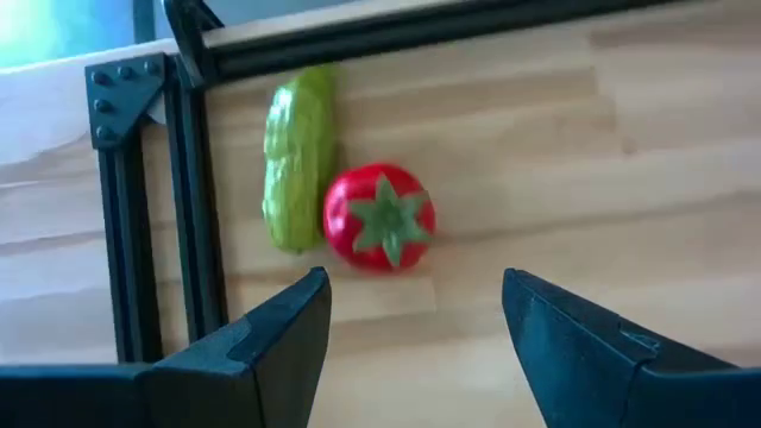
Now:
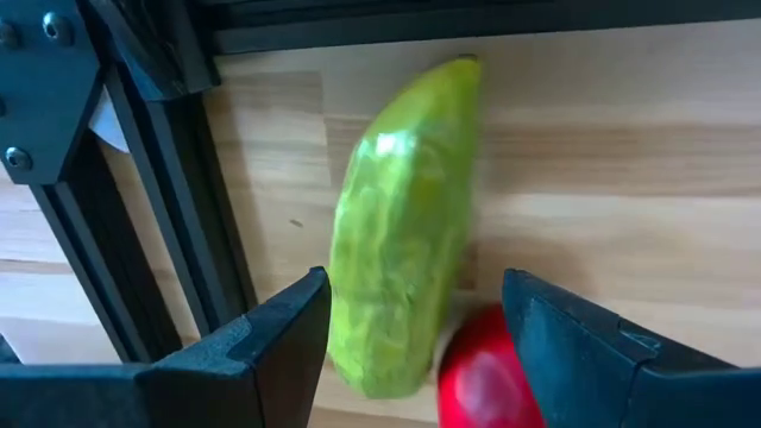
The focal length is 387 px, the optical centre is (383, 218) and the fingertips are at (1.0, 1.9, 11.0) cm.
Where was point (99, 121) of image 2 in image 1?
[154, 110]
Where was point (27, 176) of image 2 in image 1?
[103, 142]
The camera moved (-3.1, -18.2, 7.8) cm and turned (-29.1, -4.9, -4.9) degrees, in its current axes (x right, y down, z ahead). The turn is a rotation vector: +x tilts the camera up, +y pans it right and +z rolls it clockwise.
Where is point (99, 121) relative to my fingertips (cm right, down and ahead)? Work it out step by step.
Match in image 1: (154, 110)
Lens distortion: small
With the camera's turn undone = (154, 110) rotated by (29.1, 4.9, 4.9) degrees = (148, -177)
Disparity in y = -177 - 121 = -298 px
Pixels from centre = -177 - 218 = -395 px
Depth = (focal length × move down - pixels from centre × move ahead) / disparity = (387 × (-18.2) - (-395) × 7.8) / (-298) = (-7043.4 - (-3081)) / (-298) = -3962.4 / (-298) = 13.3 cm
Right of the camera ≈ -9.9 cm
Down from the camera ≈ -3.4 cm
Offset = (right, down, depth) - fingertips = (-9.9, -3.4, 13.3) - (1.0, 1.9, 11.0) = (-10.9, -5.3, 2.3) cm
Is that point where the fingertips would close? no
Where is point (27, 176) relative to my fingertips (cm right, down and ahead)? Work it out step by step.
Match in image 1: (103, 142)
Lens distortion: small
With the camera's turn undone = (103, 142) rotated by (29.1, 4.9, 4.9) degrees = (97, -126)
Disparity in y = -126 - 176 = -302 px
Pixels from centre = -126 - 218 = -344 px
Depth = (focal length × move down - pixels from centre × move ahead) / disparity = (387 × (-18.2) - (-344) × 7.8) / (-302) = (-7043.4 - (-2683.2)) / (-302) = -4360.2 / (-302) = 14.4 cm
Right of the camera ≈ -13.5 cm
Down from the camera ≈ -1.6 cm
Offset = (right, down, depth) - fingertips = (-13.5, -1.6, 14.4) - (1.0, 1.9, 11.0) = (-14.5, -3.5, 3.4) cm
Is that point where the fingertips would close? no
